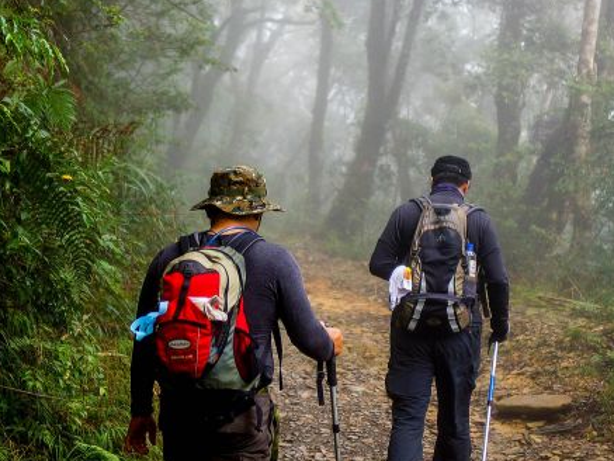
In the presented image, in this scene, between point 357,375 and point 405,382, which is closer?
point 405,382

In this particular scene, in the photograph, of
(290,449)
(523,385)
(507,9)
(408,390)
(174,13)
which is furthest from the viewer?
(507,9)

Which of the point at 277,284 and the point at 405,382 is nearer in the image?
the point at 277,284

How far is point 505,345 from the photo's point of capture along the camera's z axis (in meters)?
12.1

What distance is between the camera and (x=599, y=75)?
20.7 meters

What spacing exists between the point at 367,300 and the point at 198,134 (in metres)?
20.3

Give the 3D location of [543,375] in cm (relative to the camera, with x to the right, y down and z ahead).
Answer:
(289, 179, 1041)

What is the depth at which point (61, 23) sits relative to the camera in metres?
7.98

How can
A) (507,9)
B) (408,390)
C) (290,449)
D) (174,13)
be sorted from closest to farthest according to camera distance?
(408,390) → (290,449) → (174,13) → (507,9)

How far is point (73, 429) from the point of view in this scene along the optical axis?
213 inches

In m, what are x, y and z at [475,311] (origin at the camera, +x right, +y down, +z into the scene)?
(1.19, 0.58, 6.05)

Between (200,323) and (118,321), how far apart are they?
399 cm

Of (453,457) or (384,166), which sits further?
(384,166)

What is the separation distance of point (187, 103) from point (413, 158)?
41.4 feet

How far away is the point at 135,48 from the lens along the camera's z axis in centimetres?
1342

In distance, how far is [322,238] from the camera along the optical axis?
24.2 m

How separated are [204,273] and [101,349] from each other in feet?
11.7

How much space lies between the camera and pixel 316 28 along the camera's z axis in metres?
42.9

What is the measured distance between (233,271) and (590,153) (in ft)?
53.7

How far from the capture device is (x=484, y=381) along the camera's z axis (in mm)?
10288

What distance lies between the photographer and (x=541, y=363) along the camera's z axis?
10939 mm

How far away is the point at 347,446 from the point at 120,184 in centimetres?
332

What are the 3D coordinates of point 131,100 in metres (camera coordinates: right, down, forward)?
(-2.75, -2.02, 13.56)
